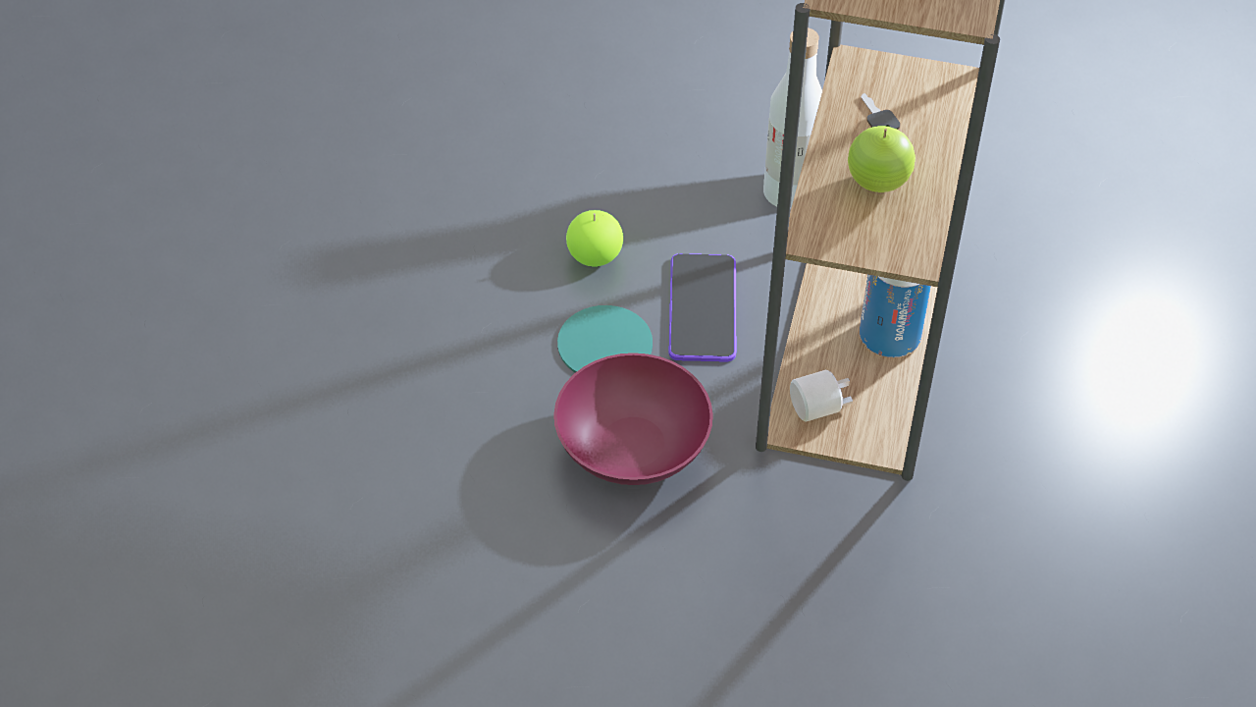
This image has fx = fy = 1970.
The charger at pixel (817, 395) sits 6.5 feet from the camera.
The distance from the camera to the coaster at pixel (601, 335) comes out to 6.9 feet.
Of the two, the key at pixel (879, 115) and the point at (983, 144), the farther is the point at (983, 144).
The distance of the coaster at pixel (601, 335) from the phone at pixel (703, 307) is about 0.4 feet.
The depth at the phone at pixel (703, 307) is 7.0 feet.
